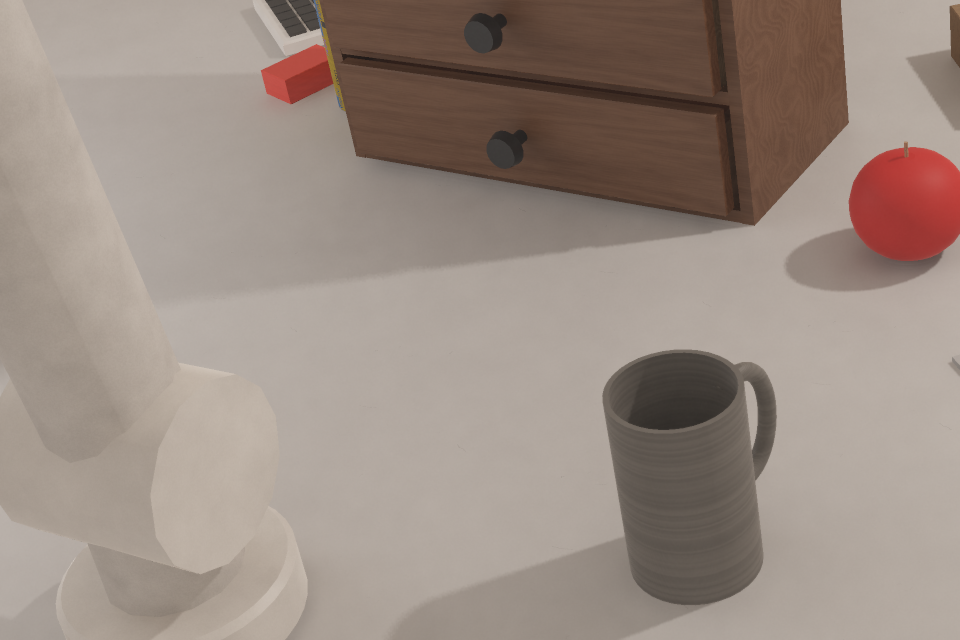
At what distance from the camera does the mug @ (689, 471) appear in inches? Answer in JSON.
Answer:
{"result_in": 33.6}
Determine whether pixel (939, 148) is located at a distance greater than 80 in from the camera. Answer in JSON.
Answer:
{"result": false}
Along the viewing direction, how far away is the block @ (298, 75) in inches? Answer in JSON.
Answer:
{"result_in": 58.7}
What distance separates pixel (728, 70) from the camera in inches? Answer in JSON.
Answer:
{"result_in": 45.0}
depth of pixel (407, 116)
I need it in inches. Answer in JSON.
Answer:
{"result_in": 51.9}
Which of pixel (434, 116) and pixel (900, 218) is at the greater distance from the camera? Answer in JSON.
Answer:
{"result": "pixel (434, 116)"}
